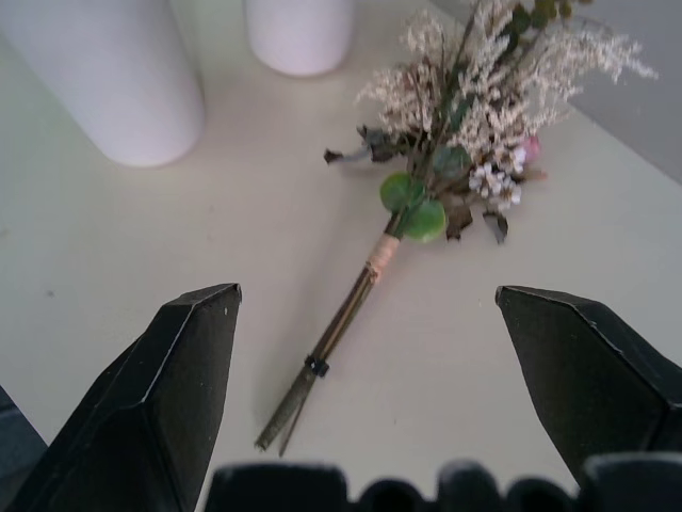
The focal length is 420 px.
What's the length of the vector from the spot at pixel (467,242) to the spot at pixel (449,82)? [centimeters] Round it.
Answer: 11 cm
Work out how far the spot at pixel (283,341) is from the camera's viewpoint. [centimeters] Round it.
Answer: 26 cm
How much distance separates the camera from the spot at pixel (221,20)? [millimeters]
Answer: 344 mm
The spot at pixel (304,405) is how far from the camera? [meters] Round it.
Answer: 0.24 m
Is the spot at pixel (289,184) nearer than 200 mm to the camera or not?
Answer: no
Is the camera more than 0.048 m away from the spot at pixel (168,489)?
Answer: yes
